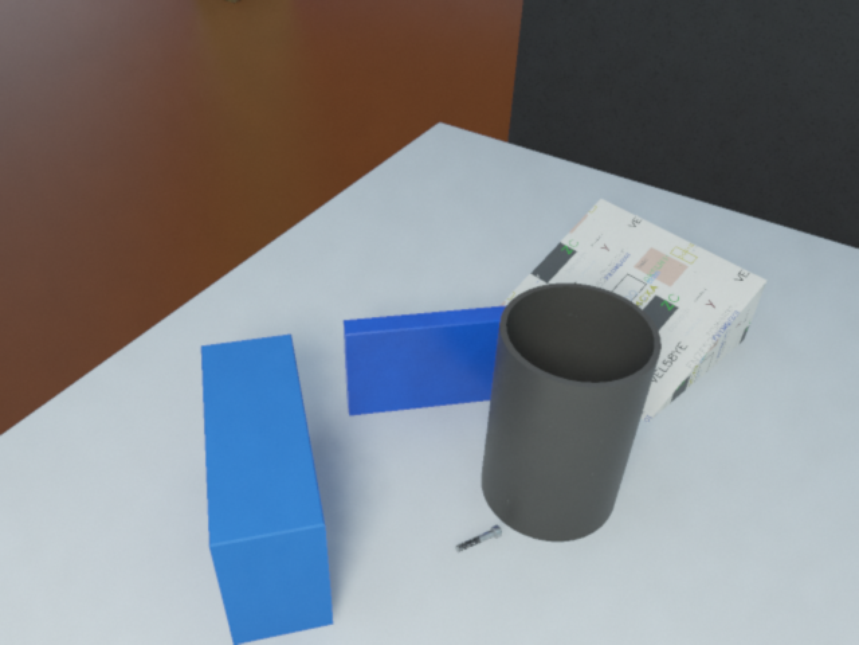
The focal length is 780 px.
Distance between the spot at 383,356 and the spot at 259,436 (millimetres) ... 105
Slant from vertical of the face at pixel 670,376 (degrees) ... 66
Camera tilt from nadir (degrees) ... 50
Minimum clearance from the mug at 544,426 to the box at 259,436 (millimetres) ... 88
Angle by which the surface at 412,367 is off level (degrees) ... 90
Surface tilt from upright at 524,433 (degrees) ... 0
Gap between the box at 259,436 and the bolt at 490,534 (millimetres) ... 64
